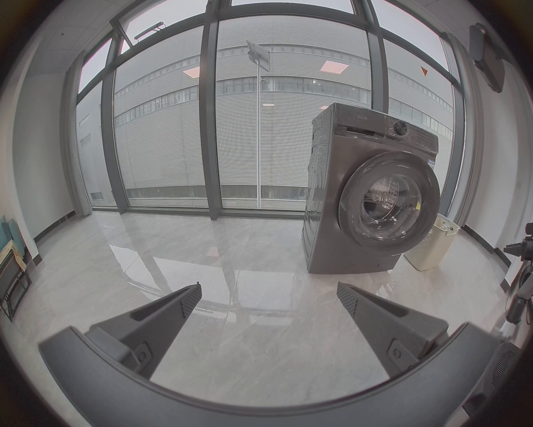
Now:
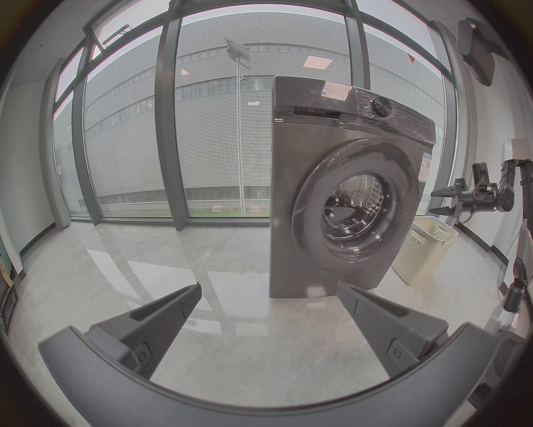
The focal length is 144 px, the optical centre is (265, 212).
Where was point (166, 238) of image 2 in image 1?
[202, 226]
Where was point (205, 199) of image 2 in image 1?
[239, 192]
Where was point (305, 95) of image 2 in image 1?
[354, 118]
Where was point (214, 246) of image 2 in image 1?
[251, 233]
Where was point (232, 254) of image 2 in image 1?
[268, 240]
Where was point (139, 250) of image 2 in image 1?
[176, 235]
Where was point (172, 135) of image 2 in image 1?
[213, 132]
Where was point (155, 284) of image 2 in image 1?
[200, 264]
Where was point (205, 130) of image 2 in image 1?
[245, 130]
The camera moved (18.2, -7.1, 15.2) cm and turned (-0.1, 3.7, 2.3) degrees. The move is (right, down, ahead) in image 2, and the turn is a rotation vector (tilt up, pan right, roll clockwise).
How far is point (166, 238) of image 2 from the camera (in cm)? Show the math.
Same point in image 1: (202, 226)
Lens distortion: too large to triangulate
Depth by eye ≈ 105.4 cm
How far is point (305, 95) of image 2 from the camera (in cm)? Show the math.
Same point in image 1: (354, 118)
Lens distortion: too large to triangulate
Depth by eye ≈ 27.5 cm
